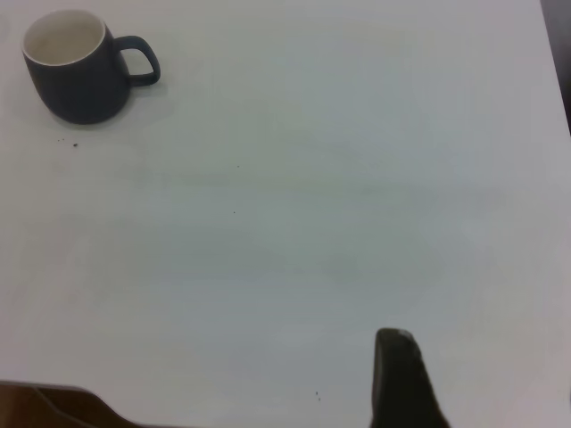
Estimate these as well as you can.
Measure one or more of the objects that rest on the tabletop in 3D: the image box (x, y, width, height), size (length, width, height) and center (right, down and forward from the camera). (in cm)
1. dark gray mug: [22, 10, 139, 114], [11.5, 7.5, 8.5], [-18.8, -14.1, 54.6] cm

